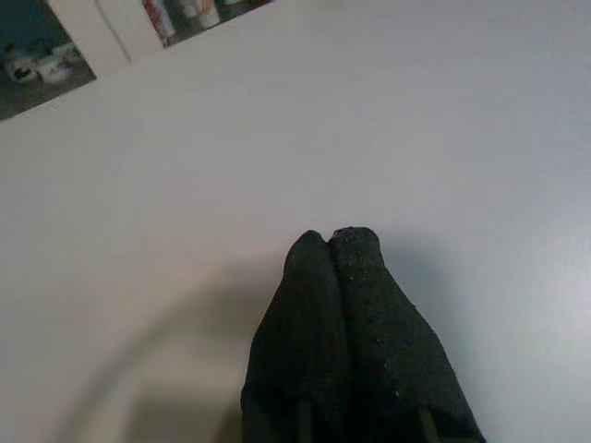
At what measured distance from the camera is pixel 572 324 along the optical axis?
92 mm

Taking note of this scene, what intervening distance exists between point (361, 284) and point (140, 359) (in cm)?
7.9

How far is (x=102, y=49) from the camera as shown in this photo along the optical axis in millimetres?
613

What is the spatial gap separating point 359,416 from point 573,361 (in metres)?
0.059

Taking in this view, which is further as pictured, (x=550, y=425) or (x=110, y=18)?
(x=110, y=18)

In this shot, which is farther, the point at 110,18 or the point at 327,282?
the point at 110,18

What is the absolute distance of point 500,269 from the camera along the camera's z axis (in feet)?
0.344

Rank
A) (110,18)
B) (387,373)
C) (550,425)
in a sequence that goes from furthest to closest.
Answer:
(110,18) > (550,425) > (387,373)

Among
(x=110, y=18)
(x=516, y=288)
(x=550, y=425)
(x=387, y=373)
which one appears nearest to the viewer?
(x=387, y=373)

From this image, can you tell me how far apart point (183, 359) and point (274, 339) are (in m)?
0.058

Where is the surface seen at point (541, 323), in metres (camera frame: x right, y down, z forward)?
(0.059, 0.025, 0.093)

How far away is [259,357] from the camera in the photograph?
6.5 centimetres

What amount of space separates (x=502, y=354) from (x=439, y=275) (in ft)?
0.084

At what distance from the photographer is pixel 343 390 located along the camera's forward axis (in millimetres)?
60

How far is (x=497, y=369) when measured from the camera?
0.089 metres

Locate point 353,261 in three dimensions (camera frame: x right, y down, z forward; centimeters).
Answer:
(1.0, 0.8, 7.7)

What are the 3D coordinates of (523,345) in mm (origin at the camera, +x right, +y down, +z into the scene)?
(53, 29, 91)

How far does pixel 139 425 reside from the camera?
0.333 ft

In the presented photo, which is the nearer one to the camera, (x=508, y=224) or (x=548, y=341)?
(x=548, y=341)

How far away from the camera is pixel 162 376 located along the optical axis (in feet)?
0.356

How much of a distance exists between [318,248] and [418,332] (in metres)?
0.029

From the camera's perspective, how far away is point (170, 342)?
0.375 ft
